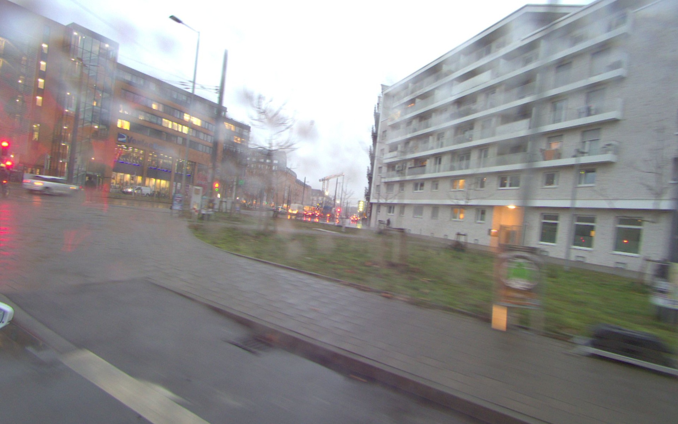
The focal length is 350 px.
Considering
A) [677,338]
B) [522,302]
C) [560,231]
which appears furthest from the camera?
[560,231]

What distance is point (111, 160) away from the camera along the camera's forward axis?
2971 inches

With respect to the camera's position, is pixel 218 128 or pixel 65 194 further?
pixel 65 194

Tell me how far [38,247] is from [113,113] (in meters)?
83.4

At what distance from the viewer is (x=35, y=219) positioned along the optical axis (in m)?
11.2

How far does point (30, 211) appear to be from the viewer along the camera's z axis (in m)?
13.4

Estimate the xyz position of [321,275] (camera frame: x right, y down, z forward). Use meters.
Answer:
(-0.41, 1.12, 7.47)

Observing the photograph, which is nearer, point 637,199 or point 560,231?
point 637,199

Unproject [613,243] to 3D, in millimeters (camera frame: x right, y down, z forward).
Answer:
(18432, 1404, 23499)

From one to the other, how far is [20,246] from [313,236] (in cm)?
1126

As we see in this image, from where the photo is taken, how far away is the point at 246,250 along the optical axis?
33.2 feet

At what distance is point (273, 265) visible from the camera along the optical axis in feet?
26.3

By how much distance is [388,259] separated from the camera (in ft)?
38.9

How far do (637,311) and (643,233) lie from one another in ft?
62.4

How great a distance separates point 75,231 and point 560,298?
12.9 m

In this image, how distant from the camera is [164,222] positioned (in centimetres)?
1506

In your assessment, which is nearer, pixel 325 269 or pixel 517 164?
pixel 325 269

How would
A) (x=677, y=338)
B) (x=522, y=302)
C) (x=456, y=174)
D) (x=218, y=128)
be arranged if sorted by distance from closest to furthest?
(x=522, y=302), (x=677, y=338), (x=218, y=128), (x=456, y=174)

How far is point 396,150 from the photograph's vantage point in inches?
379

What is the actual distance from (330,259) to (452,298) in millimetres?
3853

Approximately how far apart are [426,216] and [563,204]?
1801 centimetres

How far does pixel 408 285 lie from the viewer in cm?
760

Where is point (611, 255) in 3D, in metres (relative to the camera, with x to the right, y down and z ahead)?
(18.26, 2.22, 23.45)
